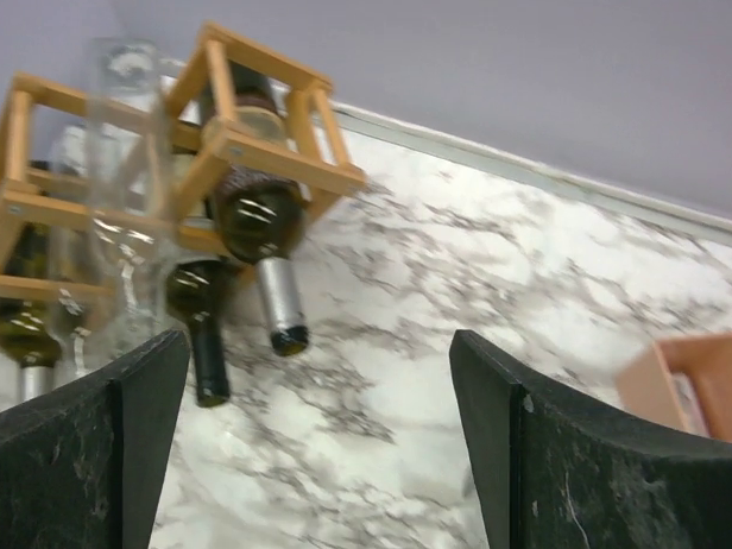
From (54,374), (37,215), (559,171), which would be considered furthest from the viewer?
(559,171)

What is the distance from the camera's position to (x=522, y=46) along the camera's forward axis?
1.658 feet

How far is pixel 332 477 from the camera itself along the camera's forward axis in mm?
457

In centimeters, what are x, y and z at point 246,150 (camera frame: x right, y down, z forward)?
(-8.1, -8.4, 34.6)

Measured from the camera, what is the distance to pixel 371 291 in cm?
54.3

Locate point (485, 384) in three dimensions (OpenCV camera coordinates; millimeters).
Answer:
(27, 25, 119)

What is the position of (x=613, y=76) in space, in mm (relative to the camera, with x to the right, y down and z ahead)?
(231, -185, 492)

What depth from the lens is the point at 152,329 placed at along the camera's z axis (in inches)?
11.42

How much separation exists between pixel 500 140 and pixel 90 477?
601 millimetres

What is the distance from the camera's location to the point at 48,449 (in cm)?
7.6

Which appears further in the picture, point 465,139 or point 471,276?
point 465,139

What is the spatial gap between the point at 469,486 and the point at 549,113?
0.385m

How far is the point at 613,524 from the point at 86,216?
14.83 inches

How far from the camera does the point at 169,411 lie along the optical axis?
0.132 meters

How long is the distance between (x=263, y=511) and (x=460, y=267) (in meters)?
0.305

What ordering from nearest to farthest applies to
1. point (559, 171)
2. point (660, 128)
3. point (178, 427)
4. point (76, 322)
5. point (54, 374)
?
point (76, 322) → point (54, 374) → point (178, 427) → point (660, 128) → point (559, 171)

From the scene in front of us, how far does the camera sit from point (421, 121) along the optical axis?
2.124ft

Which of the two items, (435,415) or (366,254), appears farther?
(366,254)

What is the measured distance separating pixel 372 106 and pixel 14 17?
446mm

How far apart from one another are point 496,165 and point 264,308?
36.7cm

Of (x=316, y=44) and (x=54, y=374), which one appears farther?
(x=316, y=44)

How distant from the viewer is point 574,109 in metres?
0.541

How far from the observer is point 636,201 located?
0.580 meters
